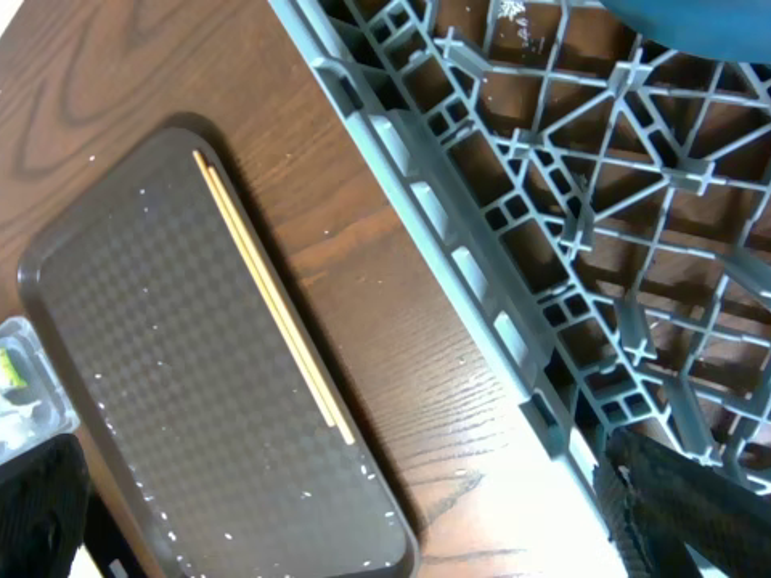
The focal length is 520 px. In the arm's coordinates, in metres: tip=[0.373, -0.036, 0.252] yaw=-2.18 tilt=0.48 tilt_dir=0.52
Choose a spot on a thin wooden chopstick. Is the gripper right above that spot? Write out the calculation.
Thin wooden chopstick: at (312, 374)
Where the gripper would land: (512, 262)
Gap right in the picture: about -0.144 m
Gap up in the picture: about -0.104 m
Picture right, in the arm's axes = (cos(yaw), sin(yaw)) = (cos(-2.18), sin(-2.18)) = (-0.572, -0.820)
Picture up, in the arm's axes = (-sin(yaw), cos(yaw)) = (0.820, -0.572)
Move = gap right * picture right + gap up * picture up = -0.144 * (-0.572, -0.820) + (-0.104) * (0.820, -0.572) = (-0.003, 0.178) m
Goal = tip + move = (0.373, -0.036) + (-0.003, 0.178) = (0.370, 0.142) m
Length of the move = sqrt((-0.003)^2 + 0.178^2) = 0.178 m
Lined up (within 0.02 m)? 0.178 >= 0.02, so no
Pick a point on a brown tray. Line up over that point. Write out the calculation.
Brown tray: at (262, 500)
Where the gripper would land: (512, 262)
Gap right in the picture: about -0.198 m
Gap up in the picture: about -0.237 m
Picture right, in the arm's axes = (cos(yaw), sin(yaw)) = (cos(-2.18), sin(-2.18)) = (-0.572, -0.820)
Picture up, in the arm's axes = (-sin(yaw), cos(yaw)) = (0.820, -0.572)
Move = gap right * picture right + gap up * picture up = -0.198 * (-0.572, -0.820) + (-0.237) * (0.820, -0.572) = (-0.081, 0.298) m
Goal = tip + move = (0.373, -0.036) + (-0.081, 0.298) = (0.292, 0.262) m
Length of the move = sqrt((-0.081)^2 + 0.298^2) = 0.309 m
Already lined up (within 0.02 m)? 0.309 >= 0.02, so no
